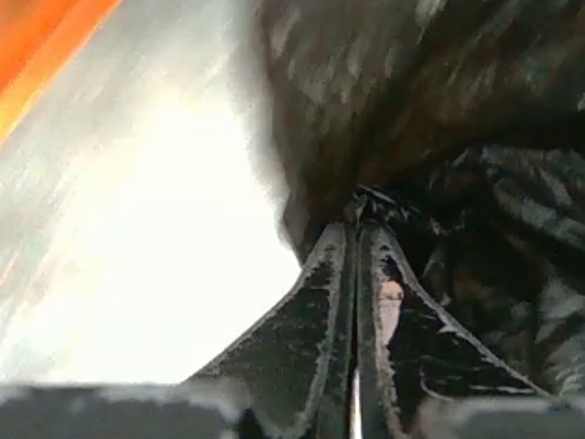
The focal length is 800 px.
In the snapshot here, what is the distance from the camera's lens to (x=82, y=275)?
271mm

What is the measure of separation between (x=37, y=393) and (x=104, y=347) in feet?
0.84

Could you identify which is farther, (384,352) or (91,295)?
(91,295)

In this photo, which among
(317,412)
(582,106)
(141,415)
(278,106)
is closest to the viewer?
(141,415)

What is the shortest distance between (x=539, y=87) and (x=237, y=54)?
0.324 feet

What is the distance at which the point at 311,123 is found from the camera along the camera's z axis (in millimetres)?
262

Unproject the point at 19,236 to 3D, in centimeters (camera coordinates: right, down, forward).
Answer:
(-8.4, 0.4, 25.8)

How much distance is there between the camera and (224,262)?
0.955ft

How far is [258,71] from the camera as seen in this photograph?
26.9 centimetres

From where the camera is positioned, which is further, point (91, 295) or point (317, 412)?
point (91, 295)

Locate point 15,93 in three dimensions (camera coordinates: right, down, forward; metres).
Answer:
(-0.065, -0.030, 0.194)

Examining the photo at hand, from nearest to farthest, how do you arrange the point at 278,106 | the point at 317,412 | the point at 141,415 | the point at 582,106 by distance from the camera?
the point at 141,415
the point at 317,412
the point at 582,106
the point at 278,106

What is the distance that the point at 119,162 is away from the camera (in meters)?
0.26

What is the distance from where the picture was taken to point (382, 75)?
0.25 m

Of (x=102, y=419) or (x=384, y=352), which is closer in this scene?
(x=102, y=419)

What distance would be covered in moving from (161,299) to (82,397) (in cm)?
25.4

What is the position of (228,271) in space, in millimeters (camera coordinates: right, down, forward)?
(-22, 18, 293)

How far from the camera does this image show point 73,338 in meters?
0.28

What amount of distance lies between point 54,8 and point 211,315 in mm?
130

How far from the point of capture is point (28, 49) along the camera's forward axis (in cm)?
20.1

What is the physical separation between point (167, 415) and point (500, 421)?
0.01m

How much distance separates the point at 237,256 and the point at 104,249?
0.155 feet

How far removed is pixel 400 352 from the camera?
0.09m
